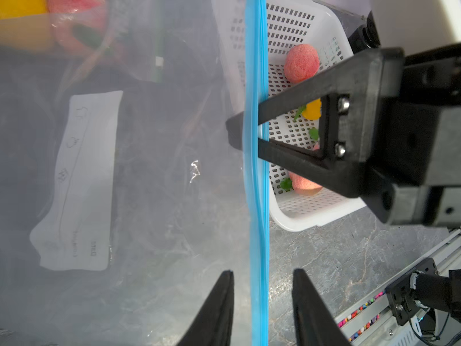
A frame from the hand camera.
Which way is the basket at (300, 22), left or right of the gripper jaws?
right
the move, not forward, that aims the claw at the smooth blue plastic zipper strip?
6 millimeters left; 54 millimeters up
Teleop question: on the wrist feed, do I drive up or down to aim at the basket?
up
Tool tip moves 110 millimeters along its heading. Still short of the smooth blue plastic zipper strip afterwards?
no
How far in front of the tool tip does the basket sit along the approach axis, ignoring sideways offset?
395 millimeters
